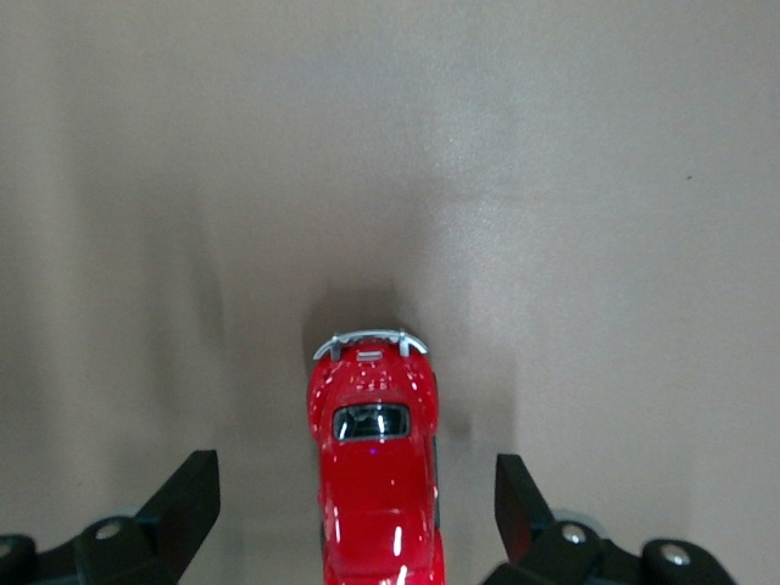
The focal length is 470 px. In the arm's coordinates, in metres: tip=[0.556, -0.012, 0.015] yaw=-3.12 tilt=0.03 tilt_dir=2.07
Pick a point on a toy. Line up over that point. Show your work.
Toy: at (372, 389)
Spot straight below the gripper: (362, 466)
Gap right in the picture: about 0.005 m
Gap up in the picture: about 0.036 m
Picture right, in the arm's axes = (cos(yaw), sin(yaw)) = (cos(-3.12), sin(-3.12)) = (-1.000, -0.022)
Picture up, in the arm's axes = (-sin(yaw), cos(yaw)) = (0.022, -1.000)
Move = gap right * picture right + gap up * picture up = 0.005 * (-1.000, -0.022) + 0.036 * (0.022, -1.000) = (-0.004, -0.036) m
Target = tip + move = (0.556, -0.012) + (-0.004, -0.036) = (0.552, -0.048) m
Length of the move = sqrt((-0.004)^2 + (-0.036)^2) = 0.036 m
Already lined up (within 0.02 m)? 0.036 >= 0.02, so no
